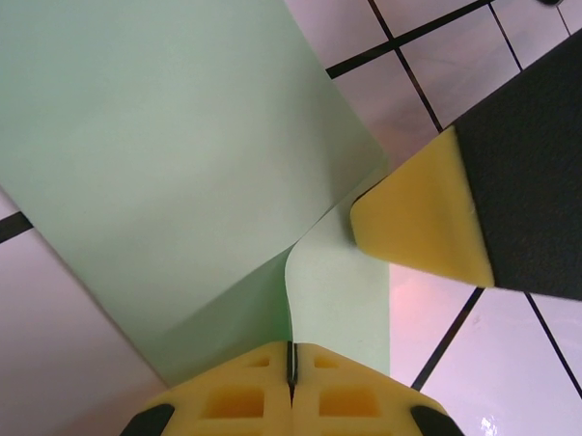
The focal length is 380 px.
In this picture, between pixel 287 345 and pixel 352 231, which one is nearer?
pixel 287 345

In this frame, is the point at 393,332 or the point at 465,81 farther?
the point at 465,81

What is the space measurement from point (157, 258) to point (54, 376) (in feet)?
0.099

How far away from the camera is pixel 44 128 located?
0.080 meters

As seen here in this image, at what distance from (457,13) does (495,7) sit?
0.045m

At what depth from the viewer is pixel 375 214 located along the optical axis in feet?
0.339

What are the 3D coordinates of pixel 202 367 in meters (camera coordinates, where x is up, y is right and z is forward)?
(-0.034, -0.021, 0.087)

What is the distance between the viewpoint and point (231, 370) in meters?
0.076

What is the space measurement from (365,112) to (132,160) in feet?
0.271

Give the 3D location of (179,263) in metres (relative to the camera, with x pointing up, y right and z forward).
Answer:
(-0.011, -0.026, 0.089)

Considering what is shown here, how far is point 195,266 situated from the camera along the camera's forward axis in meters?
0.091

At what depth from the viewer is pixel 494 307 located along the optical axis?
0.155 meters

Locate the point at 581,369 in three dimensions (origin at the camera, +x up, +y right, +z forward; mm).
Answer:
(-73, 140, 182)

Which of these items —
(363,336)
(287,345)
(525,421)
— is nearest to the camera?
(287,345)

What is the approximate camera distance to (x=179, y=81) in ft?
0.324

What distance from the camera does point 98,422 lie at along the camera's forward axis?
74 millimetres

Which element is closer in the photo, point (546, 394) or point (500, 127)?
point (500, 127)

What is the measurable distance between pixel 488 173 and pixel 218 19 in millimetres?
84

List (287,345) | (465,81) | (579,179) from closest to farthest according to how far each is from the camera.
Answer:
1. (579,179)
2. (287,345)
3. (465,81)

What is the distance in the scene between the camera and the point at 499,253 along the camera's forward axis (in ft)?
0.256

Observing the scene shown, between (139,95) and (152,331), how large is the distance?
5.6 cm

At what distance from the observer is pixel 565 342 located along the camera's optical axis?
0.589 ft
